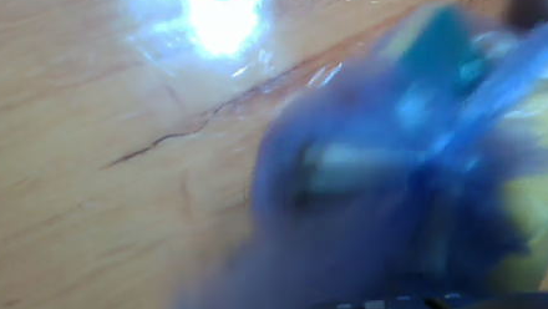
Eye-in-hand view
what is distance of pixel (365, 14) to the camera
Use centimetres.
40.9

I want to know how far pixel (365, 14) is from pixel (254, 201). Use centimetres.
16.0

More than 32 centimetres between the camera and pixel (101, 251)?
yes

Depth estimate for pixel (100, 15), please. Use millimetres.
399

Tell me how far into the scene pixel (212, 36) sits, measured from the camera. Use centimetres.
40.5

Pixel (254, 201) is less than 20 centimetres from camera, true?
no

